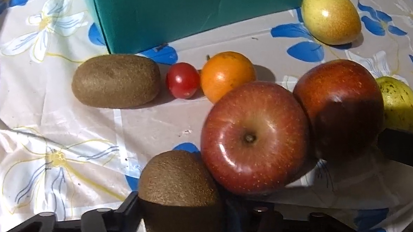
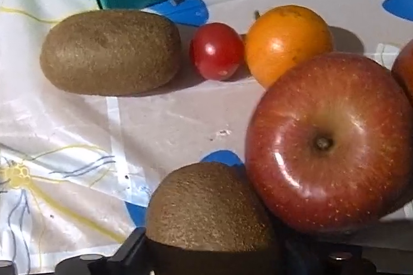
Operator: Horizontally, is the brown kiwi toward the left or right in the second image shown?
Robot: Left
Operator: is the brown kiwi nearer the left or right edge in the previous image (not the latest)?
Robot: Left
